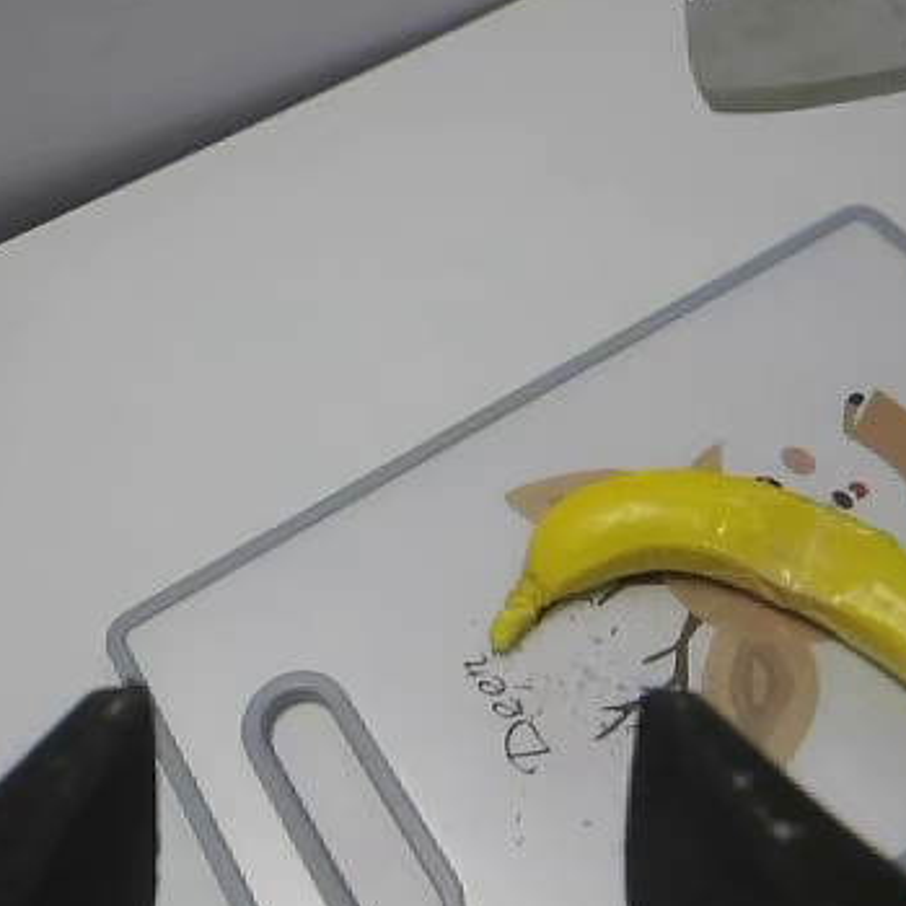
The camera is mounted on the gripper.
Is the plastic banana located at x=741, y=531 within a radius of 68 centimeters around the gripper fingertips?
Yes.
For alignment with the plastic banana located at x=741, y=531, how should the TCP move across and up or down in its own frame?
12.3 centimeters right, 10.6 centimeters down.
